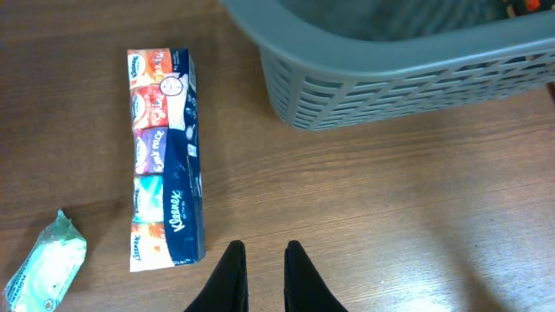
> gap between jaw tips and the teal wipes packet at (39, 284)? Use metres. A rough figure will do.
0.36 metres
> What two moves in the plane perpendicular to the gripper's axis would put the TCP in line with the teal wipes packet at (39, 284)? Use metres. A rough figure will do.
0.27 metres left, 0.20 metres down
